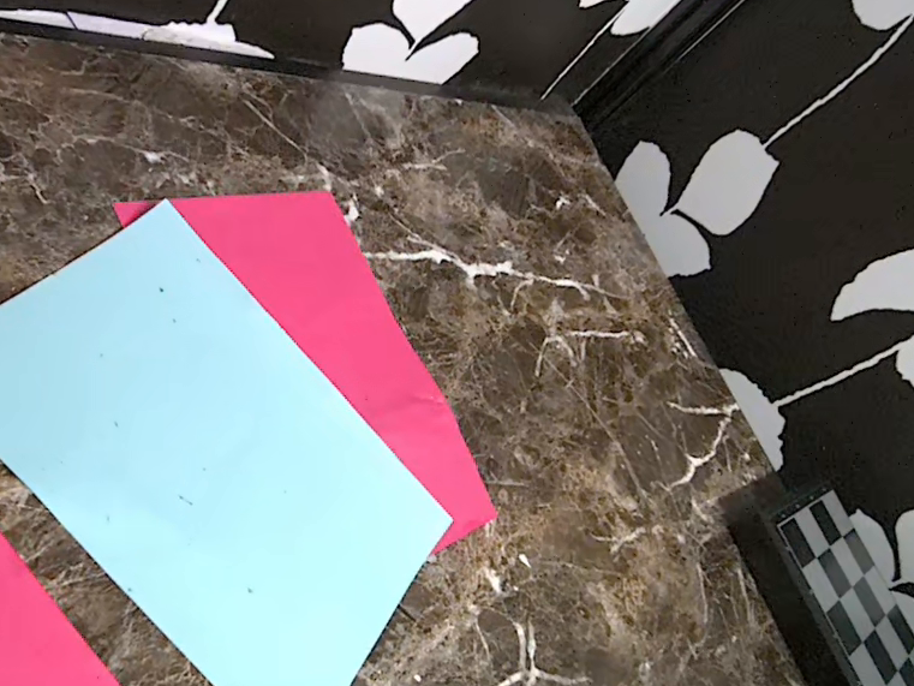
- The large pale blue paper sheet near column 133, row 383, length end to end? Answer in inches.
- about 8 in
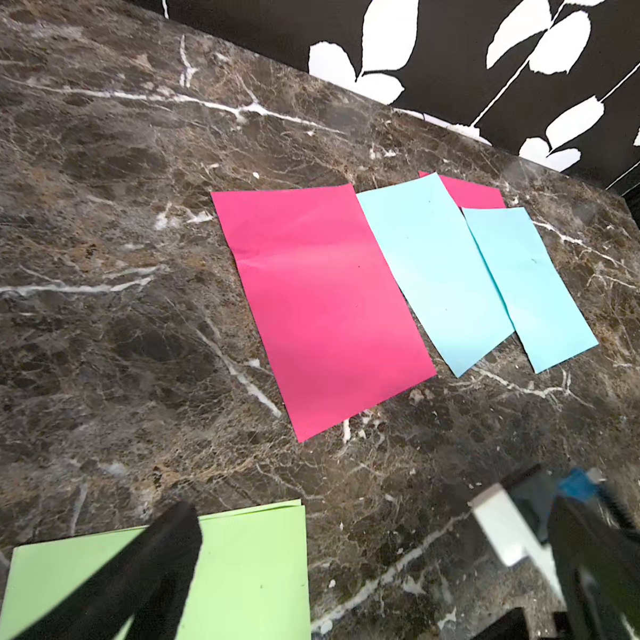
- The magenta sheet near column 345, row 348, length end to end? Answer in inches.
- about 8 in
